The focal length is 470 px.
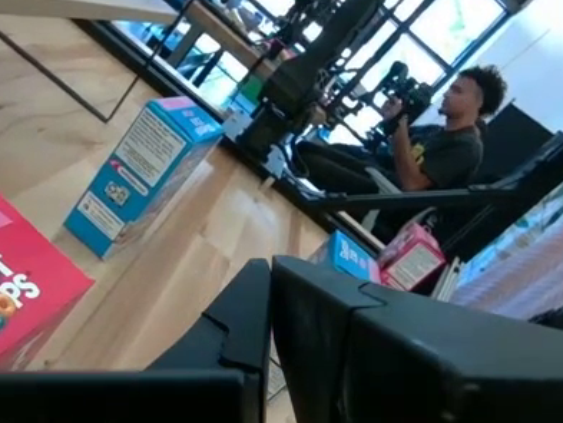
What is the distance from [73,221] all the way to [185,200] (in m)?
0.186

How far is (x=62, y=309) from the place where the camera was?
5.04 inches

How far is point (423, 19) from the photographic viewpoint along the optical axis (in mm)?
3910

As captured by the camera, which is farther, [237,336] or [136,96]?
[136,96]

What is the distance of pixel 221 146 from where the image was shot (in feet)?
2.399

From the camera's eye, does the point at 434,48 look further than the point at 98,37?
Yes

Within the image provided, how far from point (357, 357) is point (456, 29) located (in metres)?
4.352

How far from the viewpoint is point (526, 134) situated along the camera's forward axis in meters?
3.419

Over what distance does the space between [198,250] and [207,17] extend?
1.689 metres

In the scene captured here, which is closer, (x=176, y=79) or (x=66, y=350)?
(x=66, y=350)

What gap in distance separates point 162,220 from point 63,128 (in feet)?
0.448

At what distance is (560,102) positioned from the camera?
3.868 meters

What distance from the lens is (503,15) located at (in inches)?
150.58

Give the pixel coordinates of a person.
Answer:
[450, 136]

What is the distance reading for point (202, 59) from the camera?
2650 millimetres

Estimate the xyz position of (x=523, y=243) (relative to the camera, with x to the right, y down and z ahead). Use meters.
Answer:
(1.598, 0.207, 3.305)

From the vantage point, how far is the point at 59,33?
2.034 feet

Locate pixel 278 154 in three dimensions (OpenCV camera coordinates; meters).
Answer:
(-0.008, -0.099, 0.802)
